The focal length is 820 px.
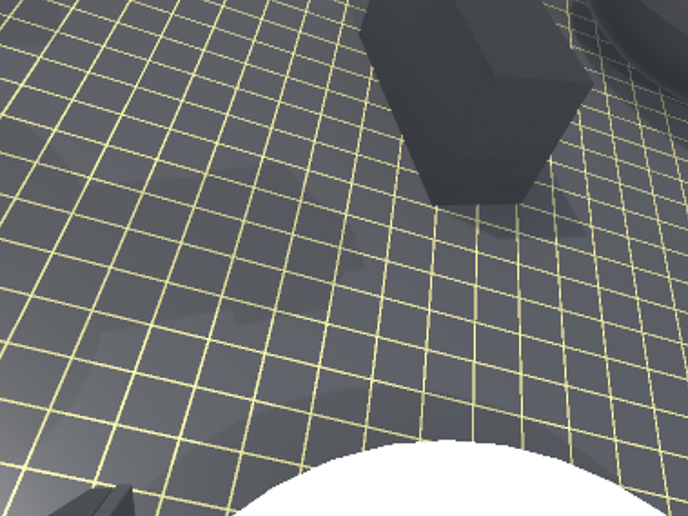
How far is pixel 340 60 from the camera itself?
337 mm

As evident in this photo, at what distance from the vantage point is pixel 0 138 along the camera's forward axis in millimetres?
262

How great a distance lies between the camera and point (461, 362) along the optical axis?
0.828 feet

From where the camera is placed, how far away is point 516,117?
27.0 centimetres

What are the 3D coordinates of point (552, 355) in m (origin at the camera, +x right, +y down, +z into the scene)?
(0.069, 0.032, 0.264)

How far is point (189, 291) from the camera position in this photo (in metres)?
0.243

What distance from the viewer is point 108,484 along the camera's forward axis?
20.1 centimetres

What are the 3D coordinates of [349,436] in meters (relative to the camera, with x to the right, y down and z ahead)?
(0.002, 0.049, 0.225)

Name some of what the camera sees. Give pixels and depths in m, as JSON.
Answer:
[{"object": "block", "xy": [471, 73], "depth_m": 0.267}]

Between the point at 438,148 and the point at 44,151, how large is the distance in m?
0.128

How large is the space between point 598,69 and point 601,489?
24.7 cm

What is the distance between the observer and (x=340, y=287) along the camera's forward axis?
259mm

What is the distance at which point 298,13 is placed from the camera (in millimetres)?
351

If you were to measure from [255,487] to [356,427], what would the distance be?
0.034m
